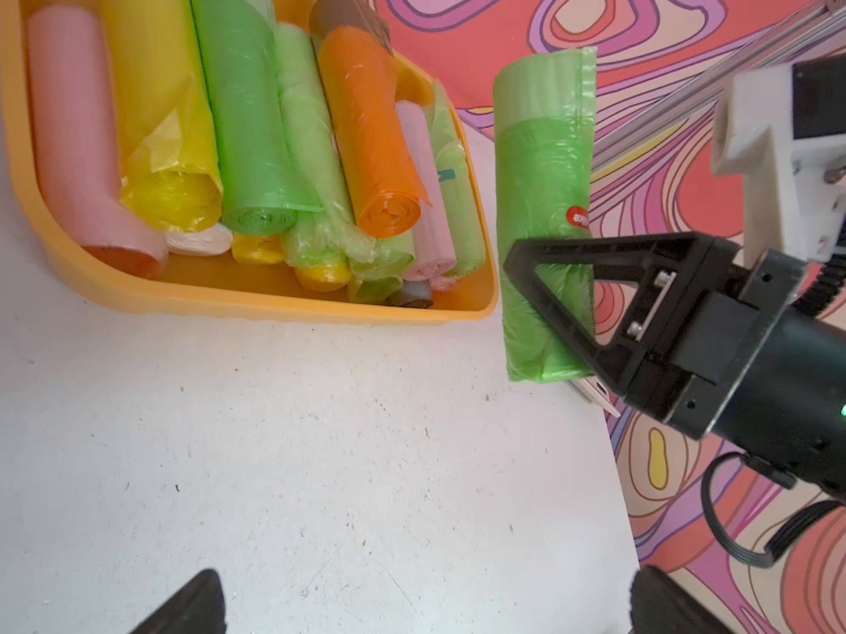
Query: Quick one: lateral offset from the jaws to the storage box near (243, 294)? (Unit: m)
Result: left 0.097 metres
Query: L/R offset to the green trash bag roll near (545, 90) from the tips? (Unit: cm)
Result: right 5.8 centimetres
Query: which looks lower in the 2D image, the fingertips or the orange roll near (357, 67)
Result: the fingertips
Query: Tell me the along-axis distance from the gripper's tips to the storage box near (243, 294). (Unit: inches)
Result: about 6.0 inches
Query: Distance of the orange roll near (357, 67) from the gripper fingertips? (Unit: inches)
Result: about 11.1 inches
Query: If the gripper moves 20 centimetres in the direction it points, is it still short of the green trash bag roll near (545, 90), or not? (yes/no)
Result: no
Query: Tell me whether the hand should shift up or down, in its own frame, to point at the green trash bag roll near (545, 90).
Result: up
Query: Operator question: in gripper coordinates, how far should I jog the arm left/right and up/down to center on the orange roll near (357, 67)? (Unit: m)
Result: left 0.041 metres, up 0.126 metres
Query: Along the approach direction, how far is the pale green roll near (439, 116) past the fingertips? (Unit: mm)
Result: about 370 millimetres
